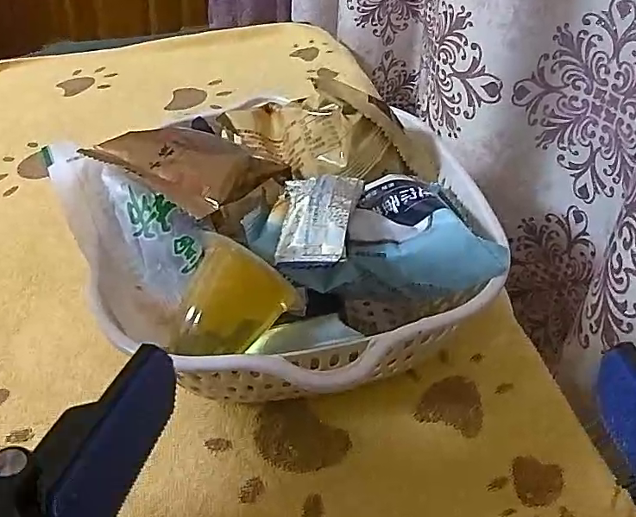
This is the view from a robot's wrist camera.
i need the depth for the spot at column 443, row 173 The camera is separated from the spot at column 443, row 173 by 25 centimeters.
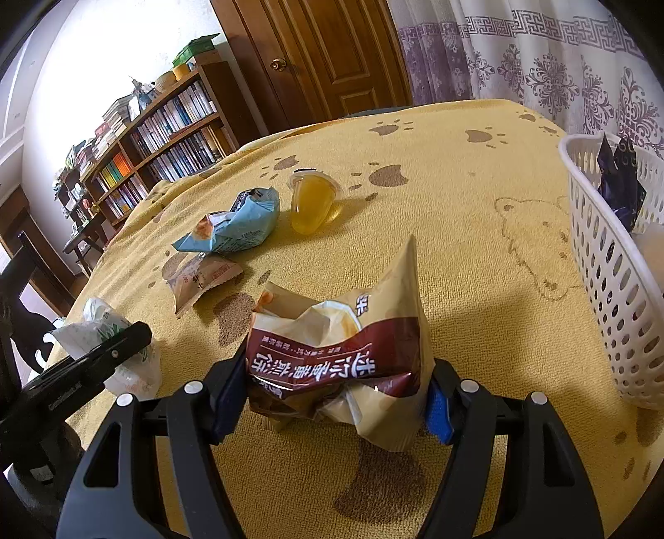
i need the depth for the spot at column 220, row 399 The camera is separated from the spot at column 220, row 399 by 7 centimeters.
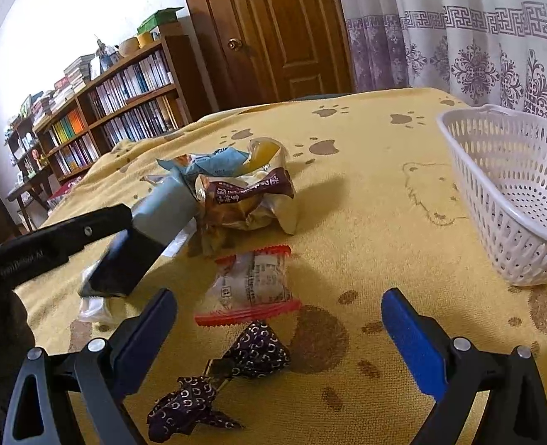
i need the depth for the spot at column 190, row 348 The camera is separated from the spot at column 190, row 348 by 15 centimeters.
